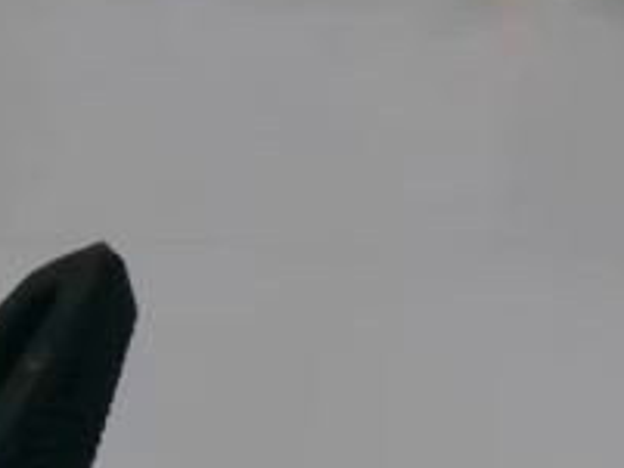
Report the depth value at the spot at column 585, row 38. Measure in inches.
Maybe 18.0 in.
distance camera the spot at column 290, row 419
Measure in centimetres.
Roughly 28.6 cm from the viewpoint.
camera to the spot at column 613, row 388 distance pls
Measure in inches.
11.4 in or so.
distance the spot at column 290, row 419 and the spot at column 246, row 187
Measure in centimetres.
The distance is about 11.4 cm.
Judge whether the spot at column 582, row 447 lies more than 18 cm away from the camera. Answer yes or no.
Yes
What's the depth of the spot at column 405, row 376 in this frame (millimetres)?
297 mm or so.
